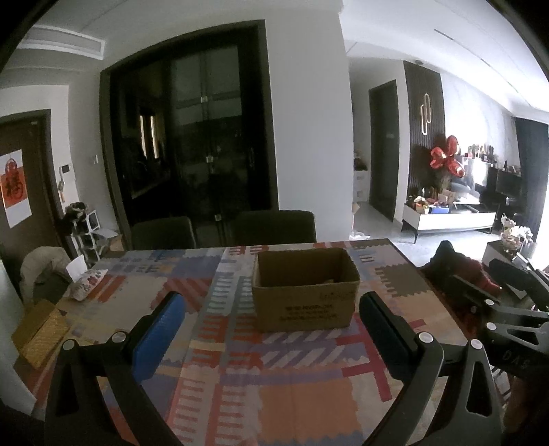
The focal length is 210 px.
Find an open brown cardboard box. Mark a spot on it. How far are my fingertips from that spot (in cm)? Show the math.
Where the fingertips would meet: at (271, 288), depth ≈ 13.1 cm
Open brown cardboard box: at (305, 288), depth ≈ 41.2 cm
Ahead = object depth - fingertip depth = 41.2 - 13.1 = 28.1 cm
Right of the fingertips ≈ 6.8 cm
Down from the fingertips ≈ 7.7 cm
Total distance = √(ahead² + right² + down²) = √(28.1² + 6.8² + 7.7²) = 29.9 cm
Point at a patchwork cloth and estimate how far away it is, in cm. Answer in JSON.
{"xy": [240, 395], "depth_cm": 32.7}
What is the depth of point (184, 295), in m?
0.62
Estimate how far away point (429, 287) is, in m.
0.54
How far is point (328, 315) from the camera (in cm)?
44.6
